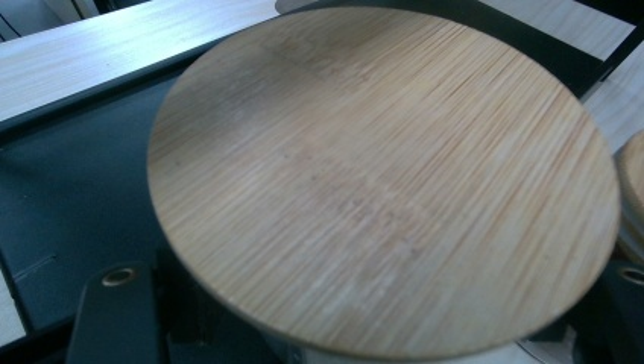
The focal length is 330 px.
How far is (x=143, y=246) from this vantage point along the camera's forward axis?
150 mm

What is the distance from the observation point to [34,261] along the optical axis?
14.3 cm

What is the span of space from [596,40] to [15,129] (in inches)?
18.05

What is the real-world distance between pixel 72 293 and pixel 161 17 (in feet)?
0.803

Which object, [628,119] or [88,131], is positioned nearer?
[88,131]

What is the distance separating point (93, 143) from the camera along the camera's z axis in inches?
7.22

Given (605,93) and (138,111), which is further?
(605,93)

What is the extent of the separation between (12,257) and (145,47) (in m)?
0.181

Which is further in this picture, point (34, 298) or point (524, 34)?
point (524, 34)

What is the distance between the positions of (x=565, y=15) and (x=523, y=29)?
0.090m

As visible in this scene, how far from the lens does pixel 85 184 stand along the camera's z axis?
0.167m

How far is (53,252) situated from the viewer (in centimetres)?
14.6

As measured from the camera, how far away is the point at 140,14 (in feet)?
0.937

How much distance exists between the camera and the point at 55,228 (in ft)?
0.500

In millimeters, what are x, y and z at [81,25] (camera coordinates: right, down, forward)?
(-200, -131, 272)

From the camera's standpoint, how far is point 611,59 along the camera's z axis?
0.258 metres

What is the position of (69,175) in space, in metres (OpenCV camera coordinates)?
(-0.132, -0.004, 0.170)

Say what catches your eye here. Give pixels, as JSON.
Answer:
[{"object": "bamboo lid", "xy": [388, 182]}]
